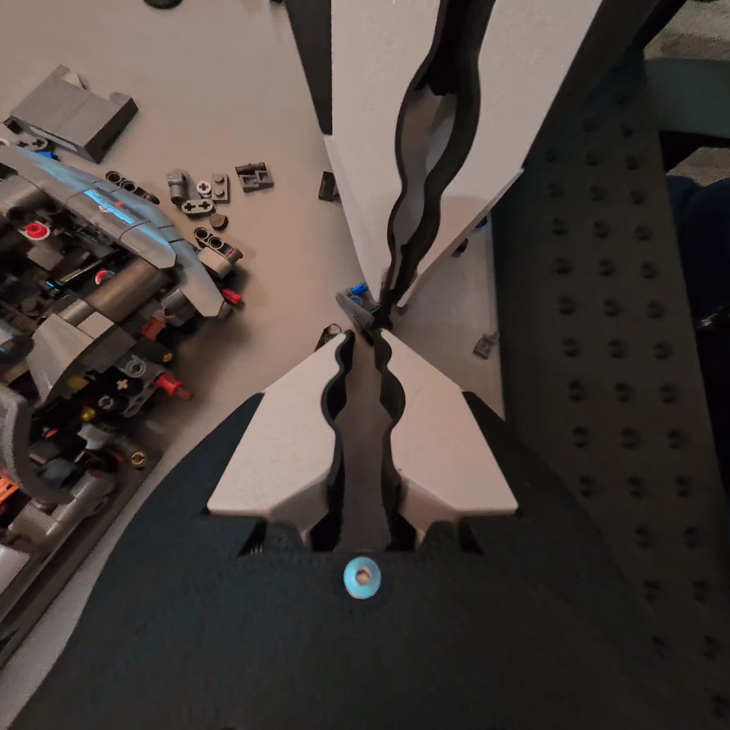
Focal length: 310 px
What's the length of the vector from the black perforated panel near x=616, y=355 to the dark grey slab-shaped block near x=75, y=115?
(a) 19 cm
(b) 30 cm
(b) 30 cm
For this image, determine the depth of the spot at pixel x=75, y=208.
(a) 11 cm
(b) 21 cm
(a) 11 cm
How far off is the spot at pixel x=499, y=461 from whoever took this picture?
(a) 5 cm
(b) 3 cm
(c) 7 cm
(c) 7 cm
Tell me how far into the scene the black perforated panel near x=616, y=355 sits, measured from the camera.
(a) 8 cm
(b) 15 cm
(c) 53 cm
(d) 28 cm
(b) 15 cm
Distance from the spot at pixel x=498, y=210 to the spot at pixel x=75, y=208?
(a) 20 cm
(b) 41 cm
(a) 20 cm
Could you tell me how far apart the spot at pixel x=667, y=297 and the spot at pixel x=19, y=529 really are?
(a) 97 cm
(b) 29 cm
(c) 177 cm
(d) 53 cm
(b) 29 cm
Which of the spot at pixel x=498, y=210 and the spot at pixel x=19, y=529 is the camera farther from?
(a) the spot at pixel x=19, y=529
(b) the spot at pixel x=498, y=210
(b) the spot at pixel x=498, y=210
